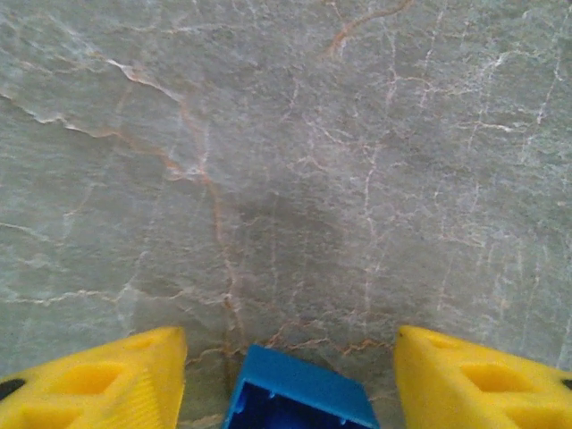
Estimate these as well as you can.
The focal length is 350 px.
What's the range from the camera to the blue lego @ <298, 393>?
Roughly 7.3 centimetres.

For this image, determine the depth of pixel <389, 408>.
Its depth is about 9.6 centimetres.

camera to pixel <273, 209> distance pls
It's 9.8 centimetres away.

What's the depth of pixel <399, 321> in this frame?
Roughly 9.7 centimetres.

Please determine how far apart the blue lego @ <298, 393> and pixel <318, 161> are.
They're about 5.8 centimetres apart.

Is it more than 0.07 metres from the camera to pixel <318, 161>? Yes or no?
Yes

